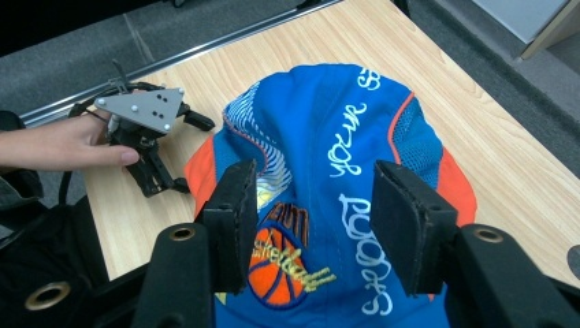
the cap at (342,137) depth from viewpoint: 14.2 cm
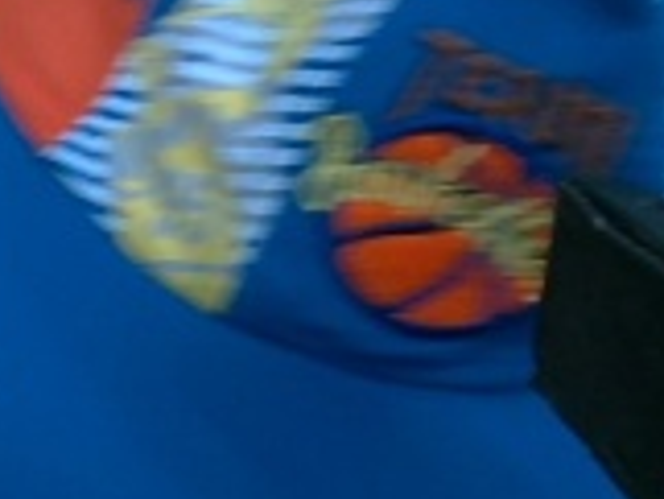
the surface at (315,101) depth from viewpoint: 15.2 cm
